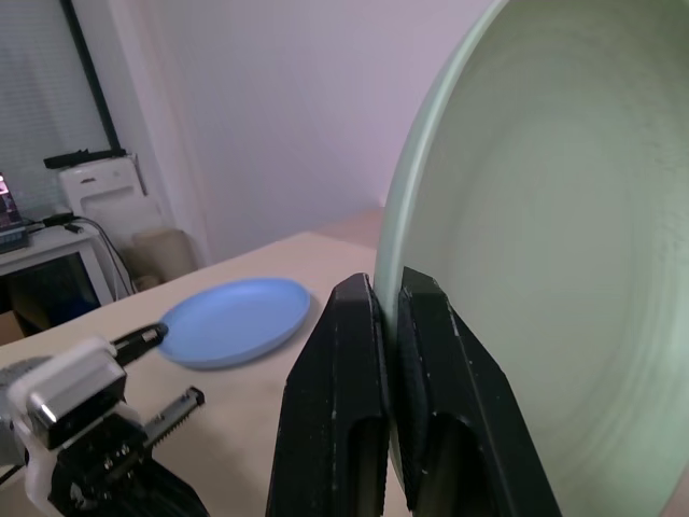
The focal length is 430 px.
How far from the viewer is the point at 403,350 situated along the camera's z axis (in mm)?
73

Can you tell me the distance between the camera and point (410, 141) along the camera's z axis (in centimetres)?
8.1

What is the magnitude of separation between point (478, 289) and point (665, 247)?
0.104 metres

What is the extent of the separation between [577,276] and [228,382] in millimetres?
362

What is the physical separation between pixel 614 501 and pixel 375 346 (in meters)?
0.144

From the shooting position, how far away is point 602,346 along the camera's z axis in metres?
0.163

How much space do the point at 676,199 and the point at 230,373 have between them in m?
0.397

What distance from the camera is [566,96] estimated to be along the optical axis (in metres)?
0.135

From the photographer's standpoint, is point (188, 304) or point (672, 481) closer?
point (672, 481)

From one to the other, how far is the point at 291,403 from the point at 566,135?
5.05 inches

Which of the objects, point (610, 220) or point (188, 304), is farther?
point (188, 304)

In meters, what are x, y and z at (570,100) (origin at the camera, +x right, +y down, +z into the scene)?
(0.075, -0.051, 0.136)

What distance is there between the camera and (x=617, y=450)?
0.522ft

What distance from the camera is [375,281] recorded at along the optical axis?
8.2cm

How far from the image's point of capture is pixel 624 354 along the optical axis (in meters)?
0.169

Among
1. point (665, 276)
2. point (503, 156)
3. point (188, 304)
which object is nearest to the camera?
point (503, 156)

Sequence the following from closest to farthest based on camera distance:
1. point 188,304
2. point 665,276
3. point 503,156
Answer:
point 503,156
point 665,276
point 188,304

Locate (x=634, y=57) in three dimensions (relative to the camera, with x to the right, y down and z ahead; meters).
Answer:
(0.099, -0.067, 0.140)

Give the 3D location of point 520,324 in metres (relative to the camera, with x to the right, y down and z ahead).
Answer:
(0.059, 0.022, 0.137)

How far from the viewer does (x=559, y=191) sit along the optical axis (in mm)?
140

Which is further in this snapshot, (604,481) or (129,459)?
(129,459)

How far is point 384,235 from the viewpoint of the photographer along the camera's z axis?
0.264 ft

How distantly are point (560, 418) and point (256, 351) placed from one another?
1.130 ft
